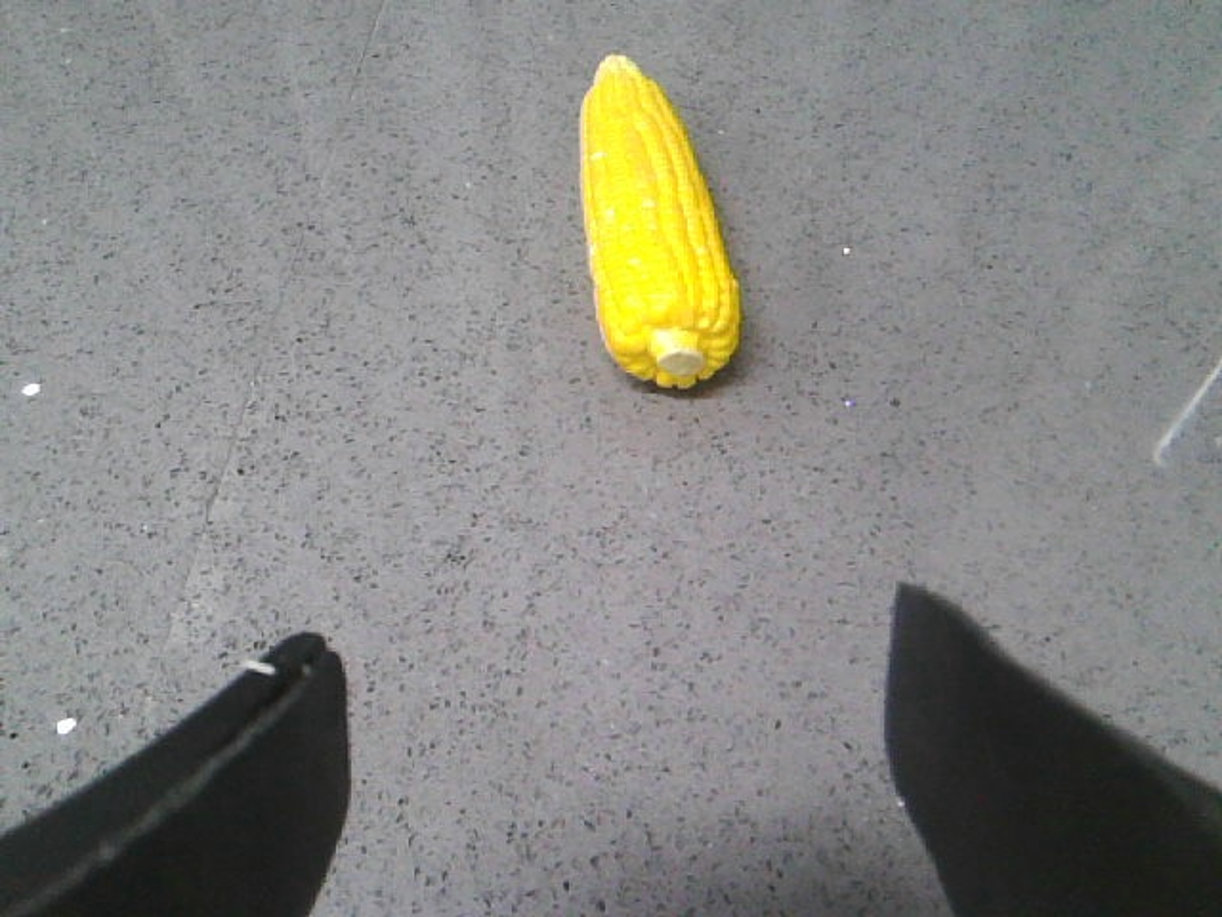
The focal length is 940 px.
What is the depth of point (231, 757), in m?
0.086
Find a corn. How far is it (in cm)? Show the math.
Location: (659, 266)
Edge pixels: (586, 230), (713, 211)
Apparent size = sqrt((713 - 586)^2 + (230 - 211)^2) = 128 px
Physical size: about 4.7 cm
Distance = focal length * physical size / apparent size = 940 * 4.7 / 128 = 34.5 cm
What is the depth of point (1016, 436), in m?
0.337
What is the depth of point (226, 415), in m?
0.336
